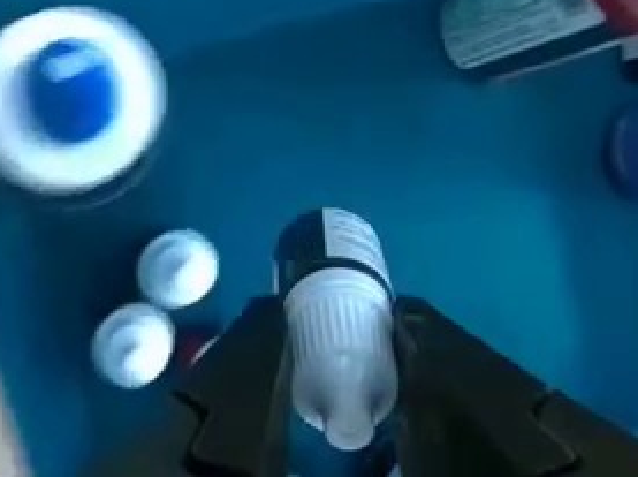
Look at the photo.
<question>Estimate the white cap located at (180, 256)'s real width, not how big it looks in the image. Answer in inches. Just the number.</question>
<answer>0.7</answer>
